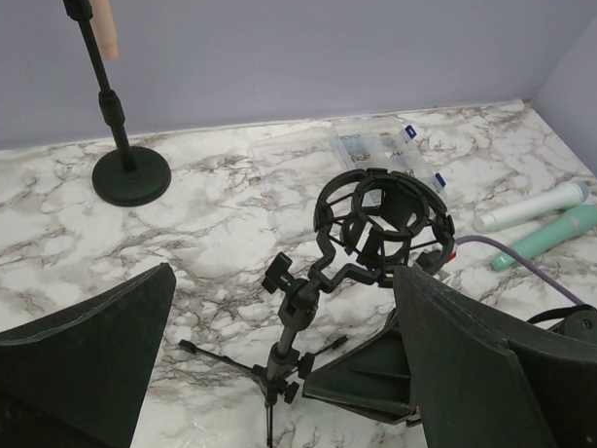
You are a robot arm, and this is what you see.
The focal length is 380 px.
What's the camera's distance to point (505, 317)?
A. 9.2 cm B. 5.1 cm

A

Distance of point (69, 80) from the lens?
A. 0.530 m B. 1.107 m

A

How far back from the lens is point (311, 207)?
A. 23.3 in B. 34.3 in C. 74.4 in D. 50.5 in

A

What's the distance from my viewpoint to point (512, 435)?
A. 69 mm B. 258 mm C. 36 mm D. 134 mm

A

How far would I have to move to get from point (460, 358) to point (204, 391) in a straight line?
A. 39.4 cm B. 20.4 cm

A

